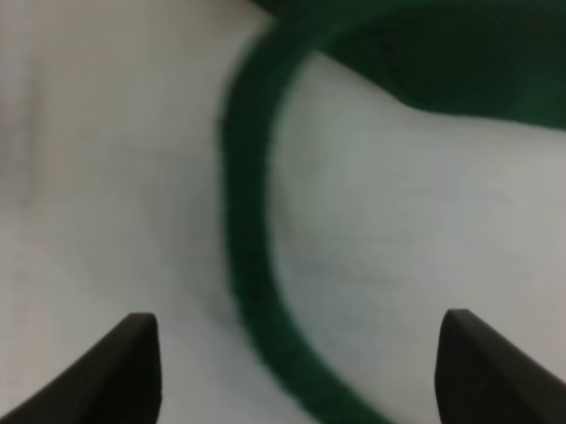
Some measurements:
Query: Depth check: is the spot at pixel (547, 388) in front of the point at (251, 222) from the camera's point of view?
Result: yes
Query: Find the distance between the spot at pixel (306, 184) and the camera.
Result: 224 millimetres
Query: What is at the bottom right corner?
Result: A dark gripper fingertip
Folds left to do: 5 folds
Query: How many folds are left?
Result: 5 folds
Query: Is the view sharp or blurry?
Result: Blurry
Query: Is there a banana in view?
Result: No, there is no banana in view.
